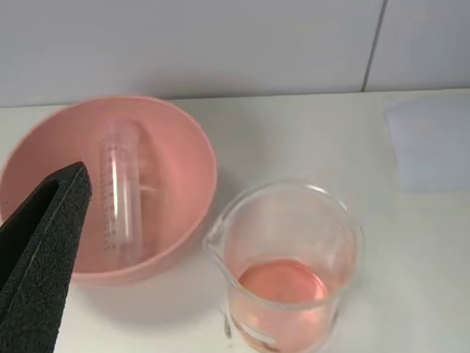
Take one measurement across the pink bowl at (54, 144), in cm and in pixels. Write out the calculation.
Actual size ≈ 14.0 cm
Edge pixels: (35, 127), (192, 234)
Size in the image = √((192 - 35)² + (234 - 127)²) = 190 px
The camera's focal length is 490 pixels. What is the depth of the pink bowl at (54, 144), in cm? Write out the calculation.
Distance from the camera = focal length · actual size / size in the image = 490 · 14.0 / 190 = 36.1 cm
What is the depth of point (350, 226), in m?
0.288
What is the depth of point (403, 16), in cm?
40.4
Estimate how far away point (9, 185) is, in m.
0.338
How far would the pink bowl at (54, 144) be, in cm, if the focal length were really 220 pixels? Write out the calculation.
Distance from the camera = focal length · actual size / size in the image = 220 · 14.0 / 190 = 16.2 cm
